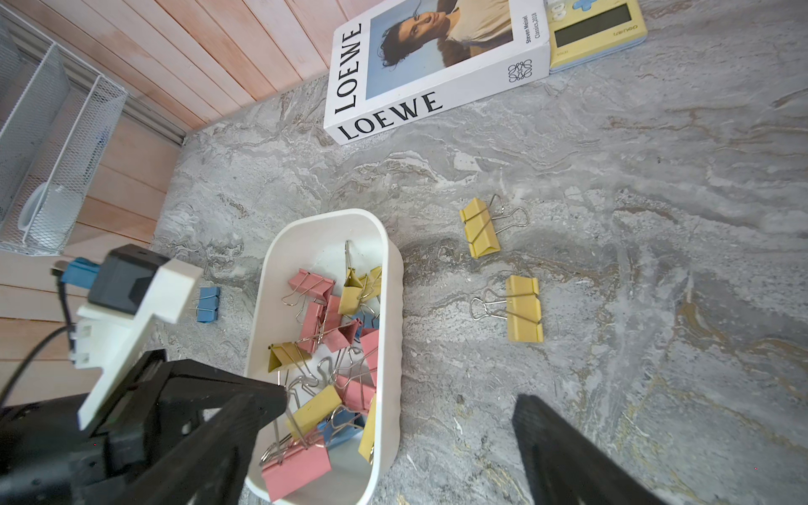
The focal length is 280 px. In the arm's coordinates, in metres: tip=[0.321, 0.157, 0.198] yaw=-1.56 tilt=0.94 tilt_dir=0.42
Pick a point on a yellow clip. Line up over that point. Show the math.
Yellow clip: at (326, 400)
Going straight down, the gripper lands at: (487, 384)
Gap right in the image ~ -0.150 m
Gap up in the image ~ -0.017 m
Image right, in the arm's axes = (cos(yaw), sin(yaw)) = (cos(-1.56), sin(-1.56)) = (0.011, -1.000)
Image up, in the arm's axes = (-sin(yaw), cos(yaw)) = (1.000, 0.011)
Move = gap right * image right + gap up * image up = -0.150 * (0.011, -1.000) + (-0.017) * (1.000, 0.011) = (-0.019, 0.150) m
New position = tip + move = (0.321, 0.157) + (-0.019, 0.150) = (0.302, 0.307) m
Length of the move = sqrt((-0.019)**2 + 0.150**2) = 0.151 m
Lined up already (within 0.02 m)? 0.151 >= 0.02, so no
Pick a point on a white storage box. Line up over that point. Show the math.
White storage box: at (307, 246)
Going straight down, the gripper lands at: (487, 384)
Gap right in the image ~ -0.195 m
Gap up in the image ~ 0.143 m
Image right, in the arm's axes = (cos(yaw), sin(yaw)) = (cos(-1.56), sin(-1.56)) = (0.011, -1.000)
Image up, in the arm's axes = (-sin(yaw), cos(yaw)) = (1.000, 0.011)
Move = gap right * image right + gap up * image up = -0.195 * (0.011, -1.000) + 0.143 * (1.000, 0.011) = (0.141, 0.197) m
New position = tip + move = (0.321, 0.157) + (0.141, 0.197) = (0.462, 0.354) m
Length of the move = sqrt(0.141**2 + 0.197**2) = 0.242 m
Lined up already (within 0.02 m)? 0.242 >= 0.02, so no
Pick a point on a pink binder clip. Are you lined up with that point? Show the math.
Pink binder clip: at (307, 283)
Going straight down, the gripper lands at: (487, 384)
Gap right in the image ~ -0.193 m
Gap up in the image ~ 0.099 m
Image right, in the arm's axes = (cos(yaw), sin(yaw)) = (cos(-1.56), sin(-1.56)) = (0.011, -1.000)
Image up, in the arm's axes = (-sin(yaw), cos(yaw)) = (1.000, 0.011)
Move = gap right * image right + gap up * image up = -0.193 * (0.011, -1.000) + 0.099 * (1.000, 0.011) = (0.097, 0.194) m
New position = tip + move = (0.321, 0.157) + (0.097, 0.194) = (0.418, 0.351) m
Length of the move = sqrt(0.097**2 + 0.194**2) = 0.217 m
Lined up (within 0.02 m)? 0.217 >= 0.02, so no
